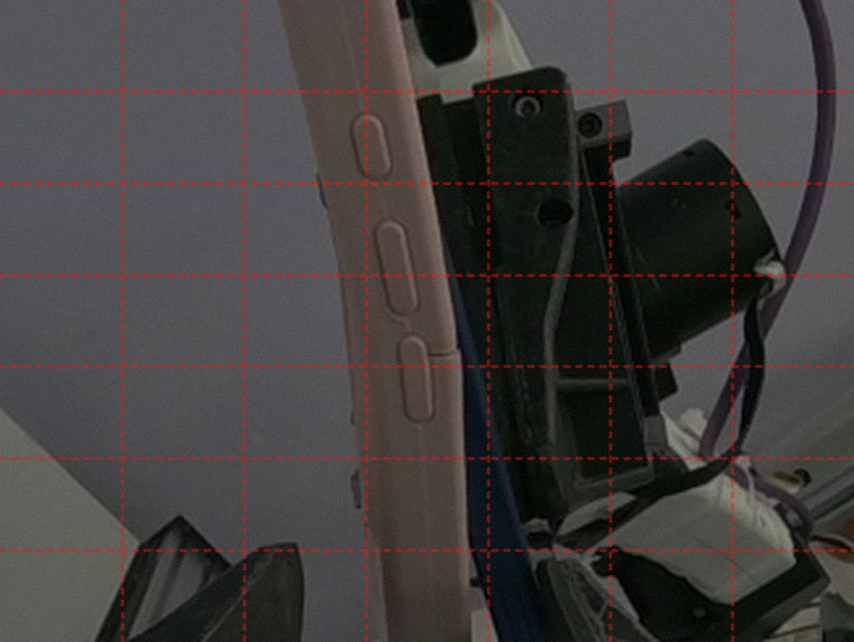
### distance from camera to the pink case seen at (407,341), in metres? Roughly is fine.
0.12

